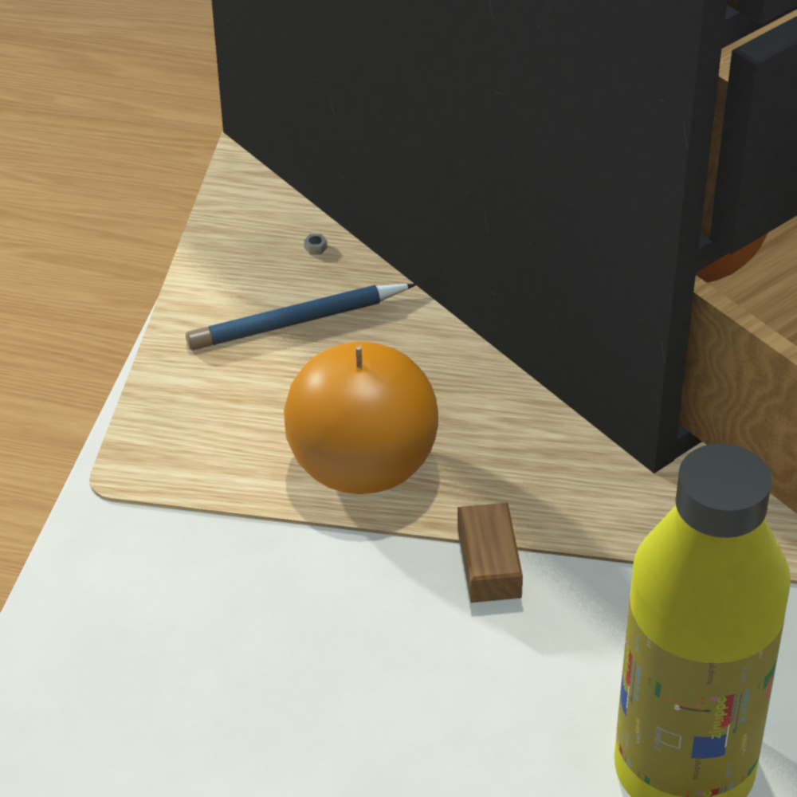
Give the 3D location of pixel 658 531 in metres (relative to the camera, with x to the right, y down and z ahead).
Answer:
(0.087, 0.045, 0.697)

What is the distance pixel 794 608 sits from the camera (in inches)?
32.81

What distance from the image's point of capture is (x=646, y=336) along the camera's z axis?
842mm

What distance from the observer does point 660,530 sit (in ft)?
2.28

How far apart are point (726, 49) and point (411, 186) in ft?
0.50

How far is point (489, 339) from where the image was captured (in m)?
0.94

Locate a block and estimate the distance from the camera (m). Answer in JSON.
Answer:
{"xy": [489, 552], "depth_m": 0.833}

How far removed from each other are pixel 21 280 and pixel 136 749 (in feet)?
5.31

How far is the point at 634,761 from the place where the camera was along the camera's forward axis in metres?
0.75

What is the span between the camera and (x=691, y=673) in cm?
70.2

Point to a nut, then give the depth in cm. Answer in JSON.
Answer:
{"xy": [313, 241], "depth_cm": 99.6}

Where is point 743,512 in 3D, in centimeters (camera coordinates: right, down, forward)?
(11.0, 3.7, 66.3)

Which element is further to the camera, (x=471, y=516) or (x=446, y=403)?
(x=446, y=403)

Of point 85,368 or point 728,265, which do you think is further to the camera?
point 85,368

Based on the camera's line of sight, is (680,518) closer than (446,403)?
Yes

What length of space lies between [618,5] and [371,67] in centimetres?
18.3

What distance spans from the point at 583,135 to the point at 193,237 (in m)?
0.26

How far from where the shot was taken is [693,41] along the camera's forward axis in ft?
2.41

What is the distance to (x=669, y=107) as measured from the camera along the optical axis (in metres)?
0.76
